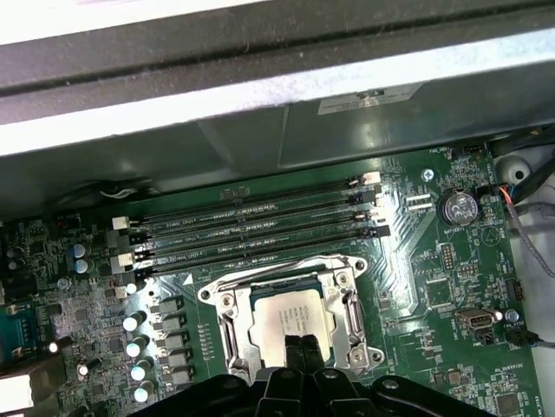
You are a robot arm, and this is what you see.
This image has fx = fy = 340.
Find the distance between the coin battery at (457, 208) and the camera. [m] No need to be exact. 0.21 meters.
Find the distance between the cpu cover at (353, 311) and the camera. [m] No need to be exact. 0.20 meters.
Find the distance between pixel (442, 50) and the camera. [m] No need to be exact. 0.06 meters.
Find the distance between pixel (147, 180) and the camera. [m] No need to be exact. 0.18 meters.
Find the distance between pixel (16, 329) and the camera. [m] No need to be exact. 0.19 meters.
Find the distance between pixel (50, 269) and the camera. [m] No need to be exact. 0.20 meters.
